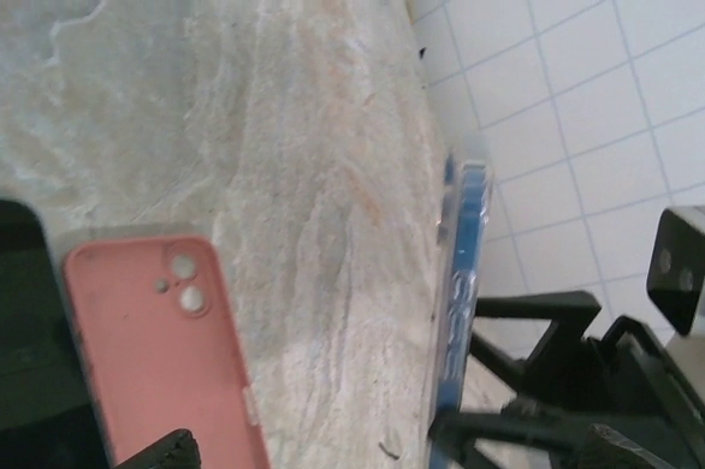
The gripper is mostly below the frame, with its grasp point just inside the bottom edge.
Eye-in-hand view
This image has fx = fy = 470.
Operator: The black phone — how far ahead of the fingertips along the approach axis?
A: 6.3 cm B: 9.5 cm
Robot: A
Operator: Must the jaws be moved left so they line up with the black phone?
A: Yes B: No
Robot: A
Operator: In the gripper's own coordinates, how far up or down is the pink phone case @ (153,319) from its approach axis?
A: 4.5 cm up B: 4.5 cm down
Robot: B
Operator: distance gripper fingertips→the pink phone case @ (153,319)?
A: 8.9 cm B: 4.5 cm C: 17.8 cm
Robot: C
